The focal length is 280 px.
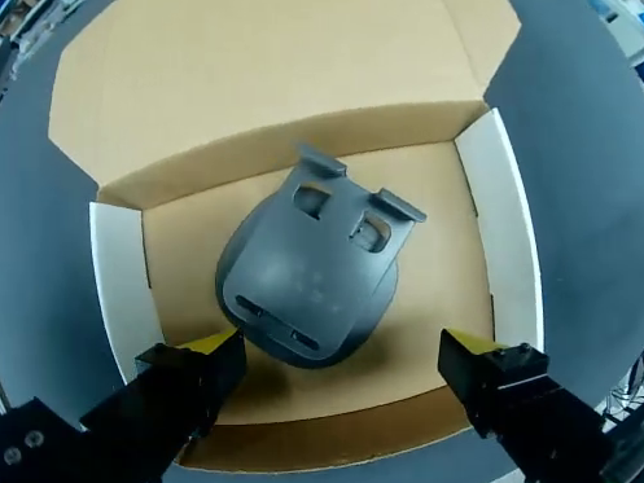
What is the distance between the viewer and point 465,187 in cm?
13.9

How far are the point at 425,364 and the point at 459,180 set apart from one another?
10.6cm

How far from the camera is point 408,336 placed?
5.31 inches

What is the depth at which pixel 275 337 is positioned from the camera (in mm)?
131

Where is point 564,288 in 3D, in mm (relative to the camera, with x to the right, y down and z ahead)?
(168, 33, 132)

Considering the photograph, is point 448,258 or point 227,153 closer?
point 227,153

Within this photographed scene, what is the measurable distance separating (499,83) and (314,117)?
0.148 meters

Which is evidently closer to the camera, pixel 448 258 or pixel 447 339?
pixel 447 339

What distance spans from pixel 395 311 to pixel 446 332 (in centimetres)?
3.8

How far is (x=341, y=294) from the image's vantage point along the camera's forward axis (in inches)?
5.03

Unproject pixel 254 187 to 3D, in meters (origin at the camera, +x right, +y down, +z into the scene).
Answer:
(-0.037, -0.029, 0.144)

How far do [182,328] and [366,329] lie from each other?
0.349 ft

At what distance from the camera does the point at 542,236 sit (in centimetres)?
13.5

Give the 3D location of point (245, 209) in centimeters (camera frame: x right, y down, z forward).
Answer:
(-4.1, -1.7, 14.3)

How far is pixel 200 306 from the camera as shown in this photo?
0.461 feet

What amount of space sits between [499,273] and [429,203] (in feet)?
0.183

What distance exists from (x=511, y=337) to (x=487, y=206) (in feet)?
0.246

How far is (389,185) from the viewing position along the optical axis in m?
0.140

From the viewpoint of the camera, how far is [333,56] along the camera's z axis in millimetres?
99

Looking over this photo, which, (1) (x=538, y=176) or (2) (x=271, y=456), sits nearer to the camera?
(2) (x=271, y=456)

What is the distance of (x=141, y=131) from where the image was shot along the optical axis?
0.100 meters
